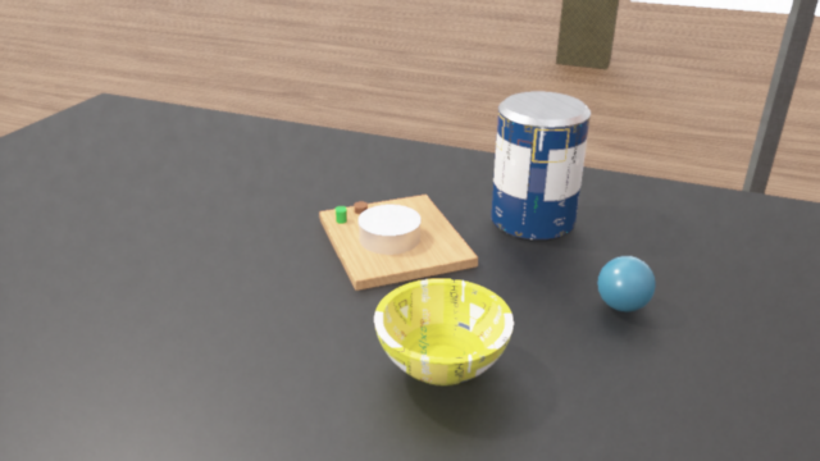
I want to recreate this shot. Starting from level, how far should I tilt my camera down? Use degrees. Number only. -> 30
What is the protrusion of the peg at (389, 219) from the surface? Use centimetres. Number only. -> 1.8
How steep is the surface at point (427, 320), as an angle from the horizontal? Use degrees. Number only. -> 53
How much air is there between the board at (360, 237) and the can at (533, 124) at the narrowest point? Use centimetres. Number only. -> 3.9
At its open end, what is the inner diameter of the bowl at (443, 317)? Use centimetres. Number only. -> 7.7
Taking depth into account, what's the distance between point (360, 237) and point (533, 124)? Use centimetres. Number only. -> 16.5
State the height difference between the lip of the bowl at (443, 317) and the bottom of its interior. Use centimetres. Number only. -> 3.6
